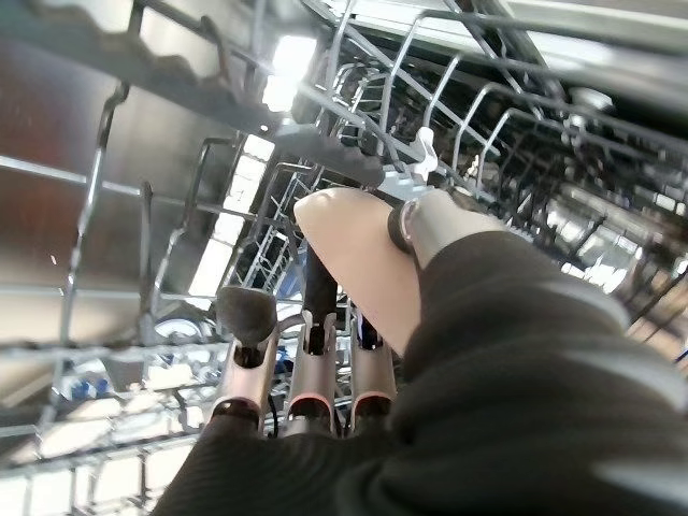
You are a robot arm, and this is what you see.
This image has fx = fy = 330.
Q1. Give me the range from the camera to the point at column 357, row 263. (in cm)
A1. 10.6 cm

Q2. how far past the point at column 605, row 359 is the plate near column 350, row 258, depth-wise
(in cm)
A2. 6.5 cm

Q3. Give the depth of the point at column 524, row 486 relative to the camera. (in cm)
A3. 3.8 cm

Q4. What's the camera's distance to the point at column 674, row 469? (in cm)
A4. 3.5 cm

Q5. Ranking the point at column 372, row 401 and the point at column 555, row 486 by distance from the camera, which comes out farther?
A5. the point at column 372, row 401

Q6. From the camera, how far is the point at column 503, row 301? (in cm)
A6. 5.0 cm

